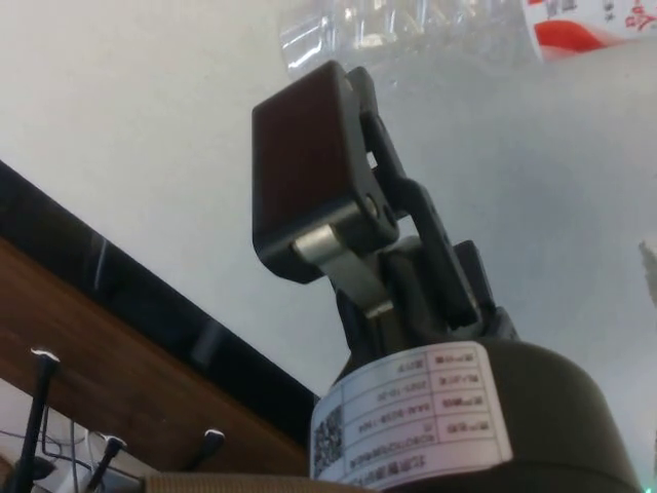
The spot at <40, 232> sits 66.4 centimeters from the camera.
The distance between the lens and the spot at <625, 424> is 52.2 centimeters.
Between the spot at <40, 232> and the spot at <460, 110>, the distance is 49.7 centimeters.
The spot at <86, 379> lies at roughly 89.1 centimeters from the camera.
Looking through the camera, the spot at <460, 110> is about 34.5 centimeters away.
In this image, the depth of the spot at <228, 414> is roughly 85.2 centimeters.
